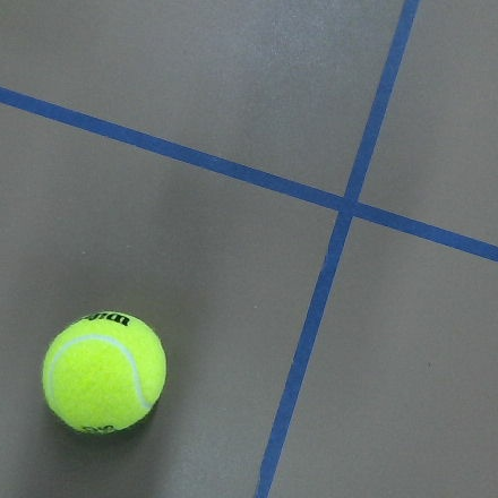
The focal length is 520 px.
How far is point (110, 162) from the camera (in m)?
0.350
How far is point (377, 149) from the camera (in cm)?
35.7
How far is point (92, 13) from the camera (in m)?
0.358
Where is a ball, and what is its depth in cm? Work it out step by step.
Pixel: (103, 368)
Edge pixels: (42, 372), (165, 372)
Apparent size = 165 - 42 = 123 px
True size: about 6.7 cm
Distance = focal length * true size / apparent size = 520 * 6.7 / 123 = 28.3 cm
